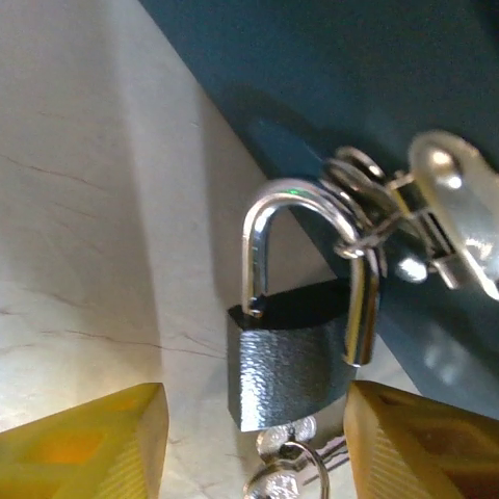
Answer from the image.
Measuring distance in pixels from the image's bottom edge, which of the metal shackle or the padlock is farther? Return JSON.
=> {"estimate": "the metal shackle"}
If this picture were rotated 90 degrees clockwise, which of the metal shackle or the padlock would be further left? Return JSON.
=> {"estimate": "the padlock"}
